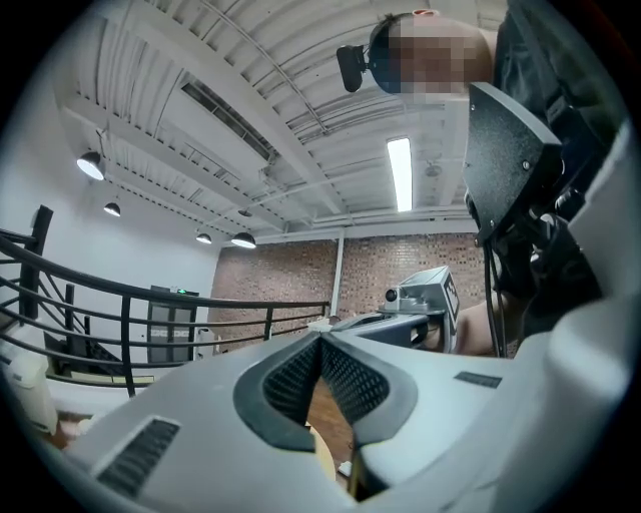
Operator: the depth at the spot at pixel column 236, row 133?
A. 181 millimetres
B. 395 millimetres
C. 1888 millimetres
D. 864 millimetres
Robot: C.
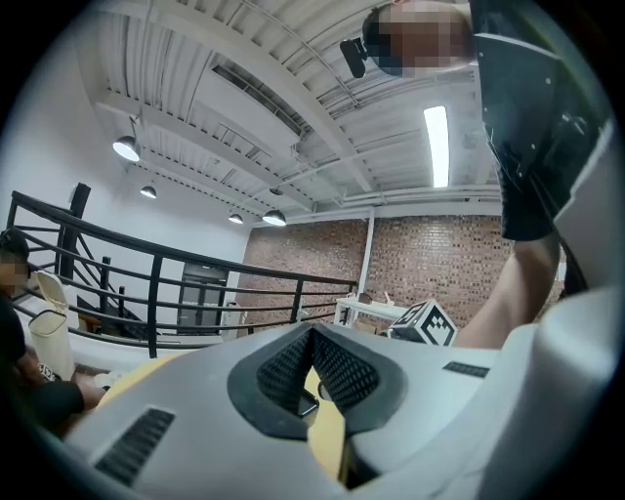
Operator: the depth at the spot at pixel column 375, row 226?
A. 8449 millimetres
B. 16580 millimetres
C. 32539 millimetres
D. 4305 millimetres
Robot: D.
